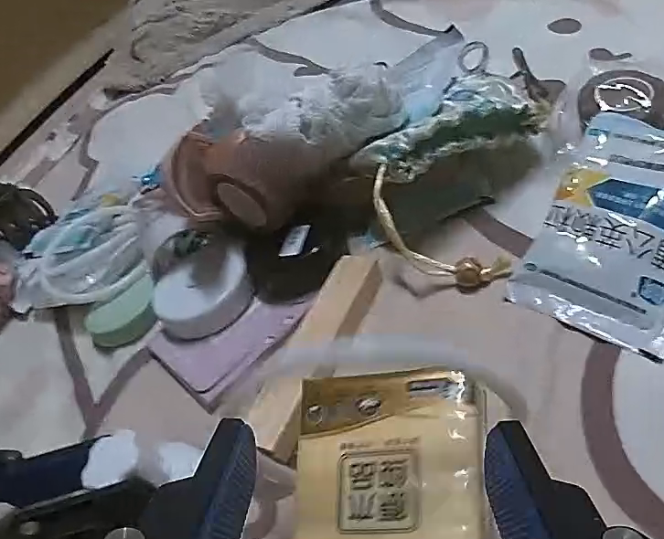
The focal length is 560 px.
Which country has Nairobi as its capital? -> Kenya
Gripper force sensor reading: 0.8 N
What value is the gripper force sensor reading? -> The gripper force sensor reads 0.8 N.
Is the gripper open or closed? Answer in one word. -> Open
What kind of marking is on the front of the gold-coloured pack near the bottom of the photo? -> It has dark Chinese characters inside a square frame, and they appear upside down.
I want to know how far point (33, 503) is from the yellow tissue pack seen at (394, 520). I need it in centimeters. -> 14.6
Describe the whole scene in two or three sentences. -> A cluttered group of small items lies on a pale patterned cloth, including round lidded containers, a drawstring pouch, a wooden block and a shiny white and blue packet. A gold-coloured pack sits at the bottom between two dark gripper fingers.
Distance of the yellow tissue pack seen at (394, 520) from the lens, in centimeters? -> 13.3
Depth reading at point (448, 470), in centimeters? -> 13.5
